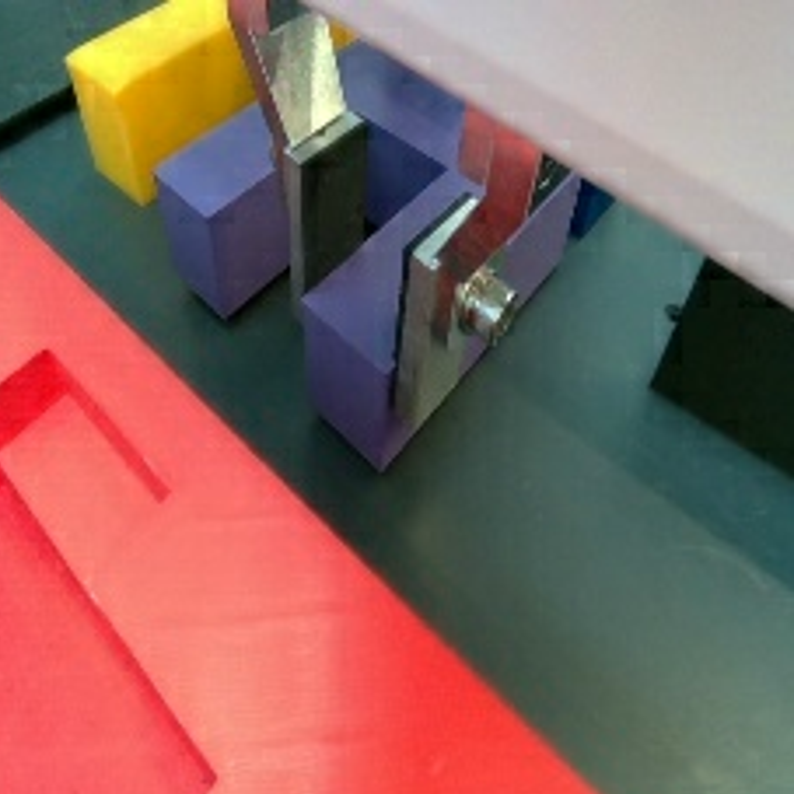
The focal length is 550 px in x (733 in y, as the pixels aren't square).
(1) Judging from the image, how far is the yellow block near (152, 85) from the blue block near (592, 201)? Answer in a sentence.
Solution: Taking depth into account, the yellow block near (152, 85) and the blue block near (592, 201) are 170 millimeters apart.
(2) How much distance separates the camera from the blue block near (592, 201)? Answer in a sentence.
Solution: Relative to the camera, the blue block near (592, 201) sits at a depth of 201 millimeters.
